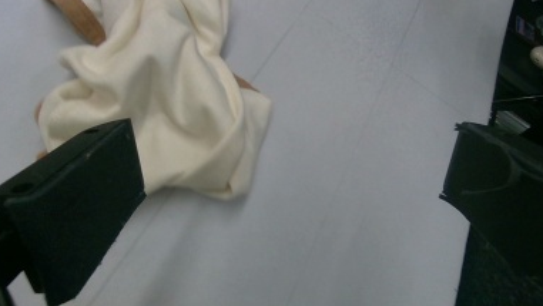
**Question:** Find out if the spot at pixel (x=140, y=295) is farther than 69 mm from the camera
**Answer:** Yes.

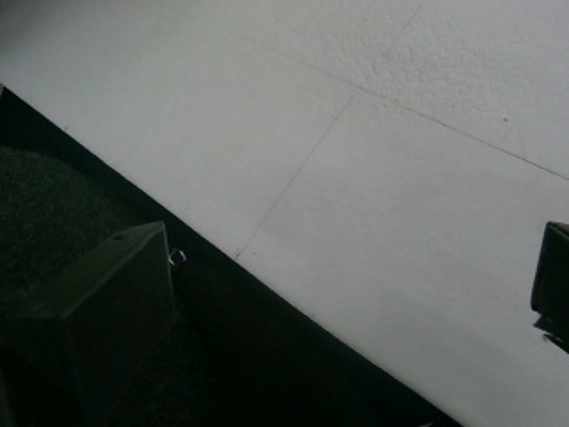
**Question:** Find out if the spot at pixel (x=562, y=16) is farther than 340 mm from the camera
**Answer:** No.

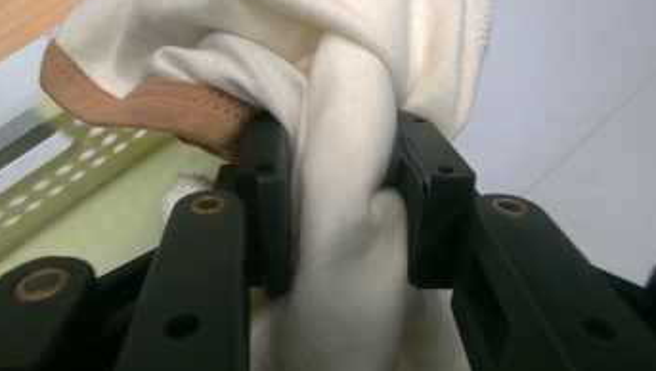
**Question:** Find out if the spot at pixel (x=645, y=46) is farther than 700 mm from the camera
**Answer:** No.

